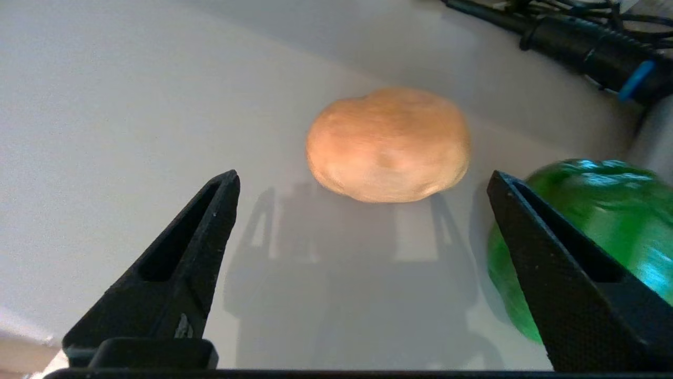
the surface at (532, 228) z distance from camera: 9.8 cm.
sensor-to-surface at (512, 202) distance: 10.8 cm.
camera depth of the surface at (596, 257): 8.4 cm.
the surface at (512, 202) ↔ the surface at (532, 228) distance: 1.3 cm.
